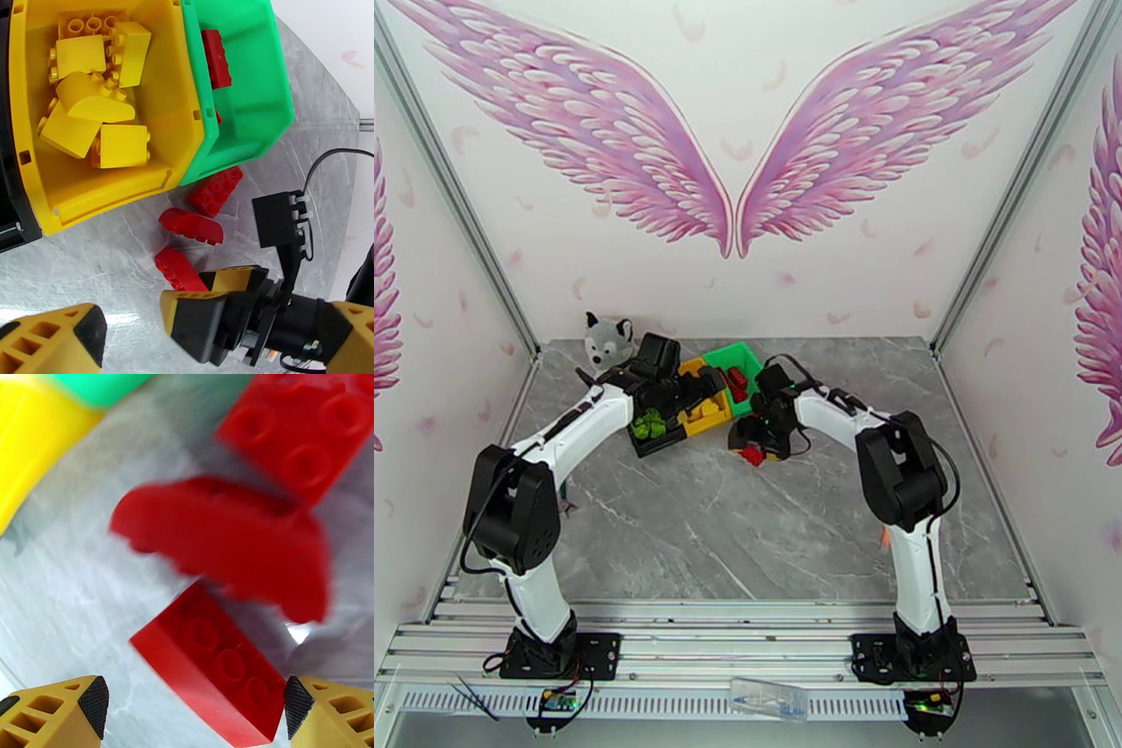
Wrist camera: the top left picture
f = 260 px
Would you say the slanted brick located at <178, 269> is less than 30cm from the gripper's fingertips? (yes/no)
Yes
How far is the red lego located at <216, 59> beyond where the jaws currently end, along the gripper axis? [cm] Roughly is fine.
Approximately 21cm
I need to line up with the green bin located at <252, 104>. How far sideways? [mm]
Right: 41mm
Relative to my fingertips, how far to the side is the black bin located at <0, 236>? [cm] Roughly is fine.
Left: 14cm
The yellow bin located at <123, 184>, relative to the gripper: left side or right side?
Left
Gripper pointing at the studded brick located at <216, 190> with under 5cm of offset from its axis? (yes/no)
Yes
